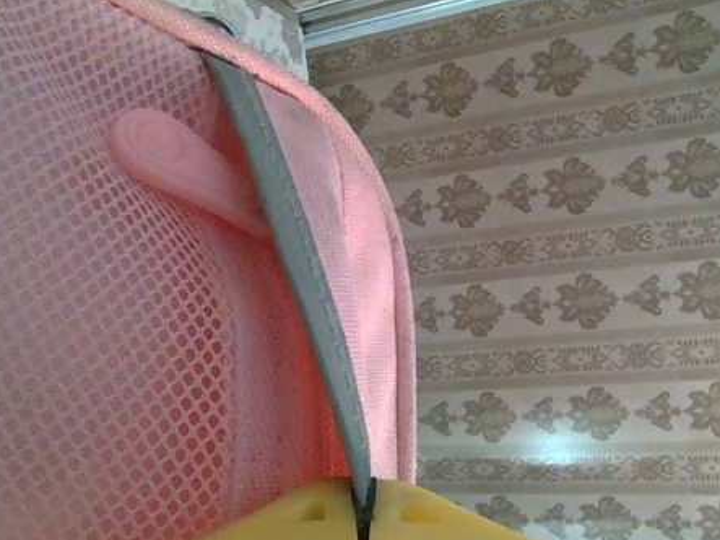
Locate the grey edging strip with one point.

(296, 248)

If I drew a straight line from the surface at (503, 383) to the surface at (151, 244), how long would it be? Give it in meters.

0.763 meters

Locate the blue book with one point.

I can't answer that: there isn't a blue book in the photo.

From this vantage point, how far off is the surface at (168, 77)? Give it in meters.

0.109 meters

